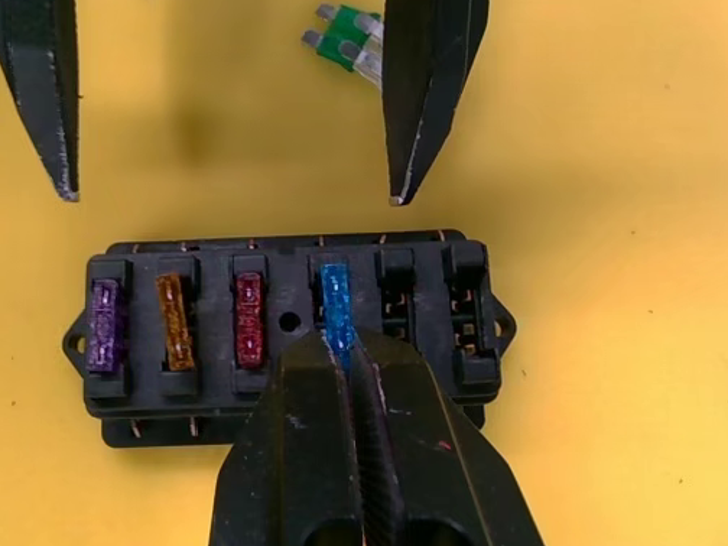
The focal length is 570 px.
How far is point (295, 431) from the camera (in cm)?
6.7
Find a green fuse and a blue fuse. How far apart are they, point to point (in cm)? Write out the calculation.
Green fuse: pixel (351, 41), depth ≈ 15.9 cm
Blue fuse: pixel (335, 276), depth ≈ 11.2 cm
Offset across the image ≈ 6.9 cm
Depth offset = 15.9 - 11.2 = 4.7 cm
Straight-line distance = sqrt(offset across the image^2 + depth offset^2) = sqrt(6.9^2 + 4.7^2) = 8.3 cm
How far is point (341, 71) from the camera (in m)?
0.16
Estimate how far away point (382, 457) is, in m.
0.07
